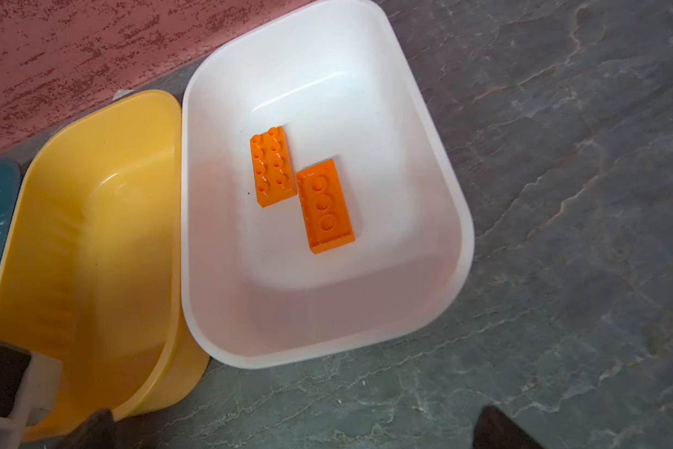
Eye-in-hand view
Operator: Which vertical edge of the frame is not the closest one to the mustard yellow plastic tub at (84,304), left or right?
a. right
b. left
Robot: a. right
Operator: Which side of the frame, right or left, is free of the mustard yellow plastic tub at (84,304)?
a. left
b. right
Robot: b. right
